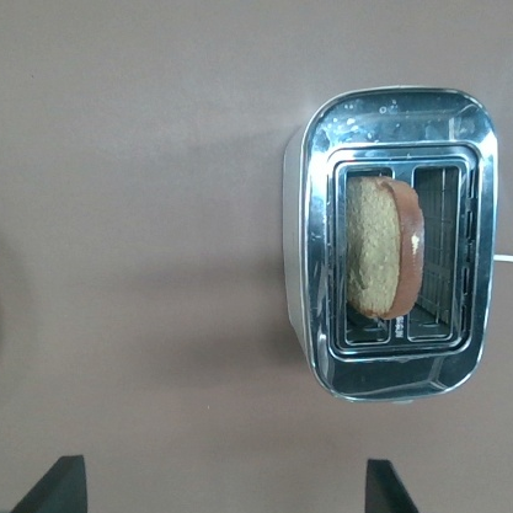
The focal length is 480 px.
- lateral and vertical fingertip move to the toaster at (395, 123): right: 11 cm, then up: 17 cm
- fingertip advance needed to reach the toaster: 21 cm
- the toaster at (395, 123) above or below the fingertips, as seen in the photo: above
